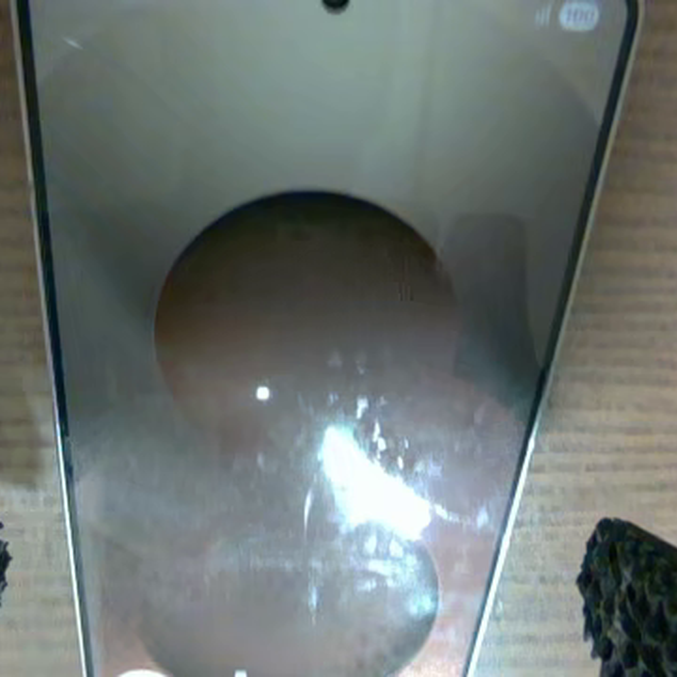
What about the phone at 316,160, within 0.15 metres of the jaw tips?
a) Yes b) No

a

